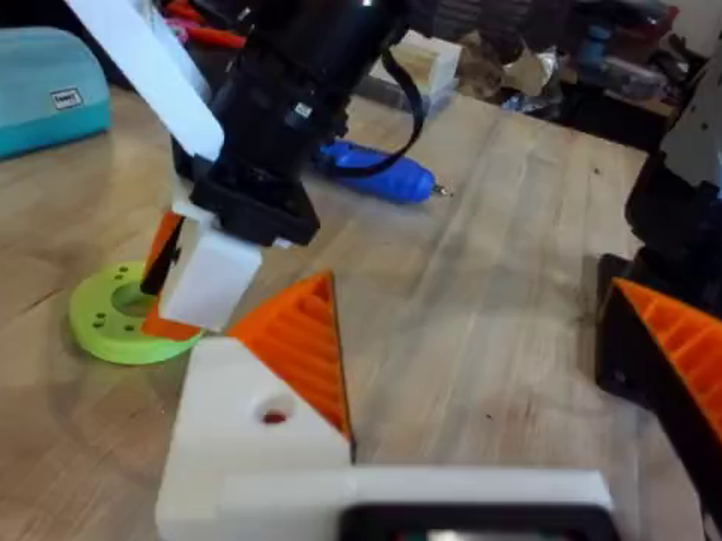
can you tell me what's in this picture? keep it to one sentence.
a black and white robot arm with an orange ribbed finger is reaching over a light wooden table, with a lime-green disc, a blue tool-like object and a teal pouch nearby.
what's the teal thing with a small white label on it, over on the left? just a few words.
a teal fabric pouch or case
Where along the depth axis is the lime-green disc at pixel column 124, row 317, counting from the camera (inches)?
approximately 13.8 in
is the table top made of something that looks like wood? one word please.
yes
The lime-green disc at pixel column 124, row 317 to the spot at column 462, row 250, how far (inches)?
approximately 12.7 in
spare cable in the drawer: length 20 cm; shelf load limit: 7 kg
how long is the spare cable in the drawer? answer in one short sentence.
the spare cable is 20 cm long.
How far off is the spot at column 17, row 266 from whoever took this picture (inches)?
approximately 15.8 in
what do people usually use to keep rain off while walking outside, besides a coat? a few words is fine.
an umbrella
